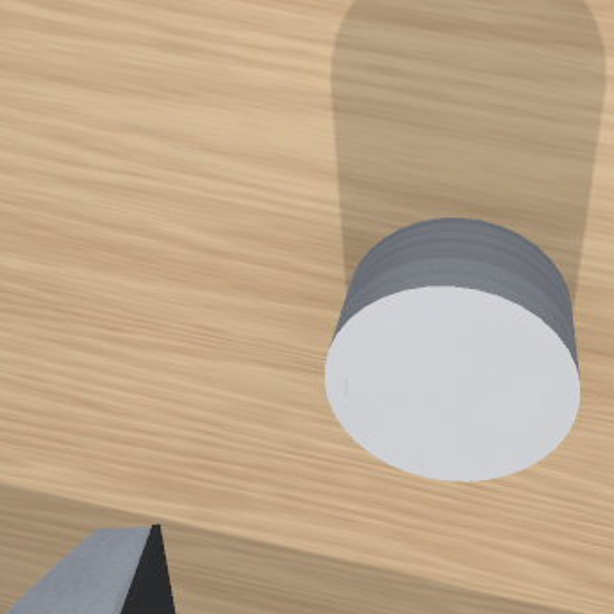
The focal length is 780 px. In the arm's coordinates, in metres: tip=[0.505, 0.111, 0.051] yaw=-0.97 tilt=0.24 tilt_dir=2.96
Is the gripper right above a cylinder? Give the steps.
Cylinder: pixel (456, 352)
Going straight down, the gripper lands at: (475, 345)
Gap right in the picture ≈ -0.003 m
Gap up in the picture ≈ -0.001 m
Picture right, in the arm's axes = (cos(yaw), sin(yaw)) = (cos(-0.97), sin(-0.97)) = (0.565, -0.825)
Picture up, in the arm's axes = (-sin(yaw), cos(yaw)) = (0.825, 0.565)
Move = gap right × picture right + gap up × picture up = -0.003 × (0.565, -0.825) + (-0.001) × (0.825, 0.565) = (-0.003, 0.002) m
Target = tip + move = (0.505, 0.111) + (-0.003, 0.002) = (0.502, 0.113) m
Length of the move = √((-0.003)² + 0.002²) = 0.004 m
Lined up (within 0.02 m)? 0.004 < 0.02, so yes
